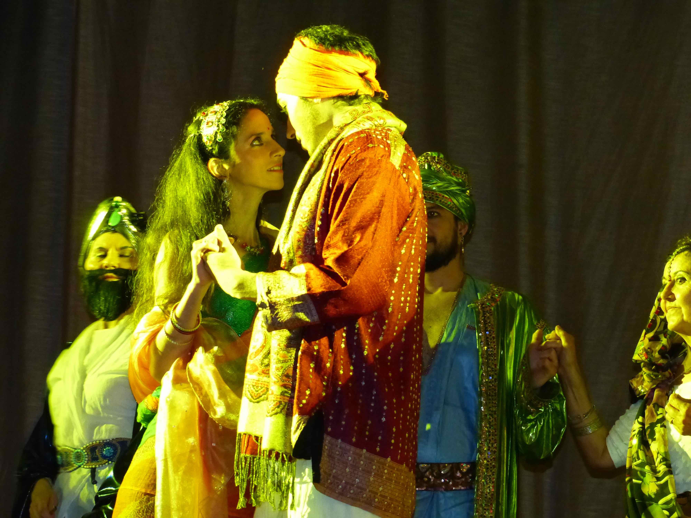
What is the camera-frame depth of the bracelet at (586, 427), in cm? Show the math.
Opposite edges: (573, 435), (600, 419)
True size across the line of sight ≈ 7.4 cm
Size in the image = √((600 - 573)² + (435 - 419)²) = 31 px
Focal length ≈ 2410 px
Distance = focal length · true size / size in the image = 2410 · 7.4 / 31 = 575.3 cm
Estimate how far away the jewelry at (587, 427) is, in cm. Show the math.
Opposite edges: (574, 436), (600, 418)
True size across the line of sight ≈ 7.4 cm
Size in the image = √((600 - 574)² + (436 - 418)²) = 32 px
Distance = focal length · true size / size in the image = 2410 · 7.4 / 32 = 557.3 cm
